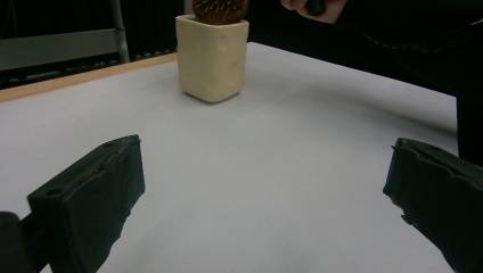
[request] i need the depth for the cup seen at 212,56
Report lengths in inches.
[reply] The depth is 13 in.
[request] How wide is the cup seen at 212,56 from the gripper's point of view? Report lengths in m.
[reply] 0.10 m, roughly.
